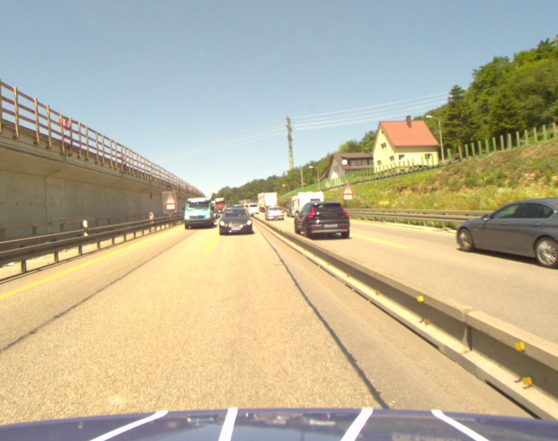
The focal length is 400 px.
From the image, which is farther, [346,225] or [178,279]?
[346,225]

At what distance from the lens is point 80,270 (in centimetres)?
1085

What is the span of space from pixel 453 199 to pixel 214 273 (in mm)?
20779

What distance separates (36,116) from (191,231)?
12.8 meters

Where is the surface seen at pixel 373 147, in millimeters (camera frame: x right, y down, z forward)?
(16635, -13459, 74991)

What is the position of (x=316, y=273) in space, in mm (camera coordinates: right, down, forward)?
(789, 1231, 9482)

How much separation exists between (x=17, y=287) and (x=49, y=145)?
10.5 metres

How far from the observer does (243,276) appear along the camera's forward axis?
926 centimetres

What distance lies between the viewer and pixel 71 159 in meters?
19.1

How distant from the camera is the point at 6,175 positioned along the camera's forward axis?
49.1ft

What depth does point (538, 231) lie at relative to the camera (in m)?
9.09

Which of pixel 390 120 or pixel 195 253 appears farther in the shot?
pixel 390 120

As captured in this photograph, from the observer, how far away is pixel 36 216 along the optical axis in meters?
17.2

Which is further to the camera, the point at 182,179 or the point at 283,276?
the point at 182,179

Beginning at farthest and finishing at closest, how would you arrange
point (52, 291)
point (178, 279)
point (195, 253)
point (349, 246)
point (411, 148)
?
point (411, 148)
point (349, 246)
point (195, 253)
point (178, 279)
point (52, 291)

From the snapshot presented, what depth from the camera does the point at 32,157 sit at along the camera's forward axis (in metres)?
15.2

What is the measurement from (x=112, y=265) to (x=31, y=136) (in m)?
8.04

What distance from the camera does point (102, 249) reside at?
16.6 metres

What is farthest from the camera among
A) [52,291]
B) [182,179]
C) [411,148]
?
[411,148]

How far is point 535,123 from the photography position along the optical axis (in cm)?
5979

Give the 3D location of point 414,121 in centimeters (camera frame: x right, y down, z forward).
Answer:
(2311, -1756, 7317)

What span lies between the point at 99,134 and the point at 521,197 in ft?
75.7

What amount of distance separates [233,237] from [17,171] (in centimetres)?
1038
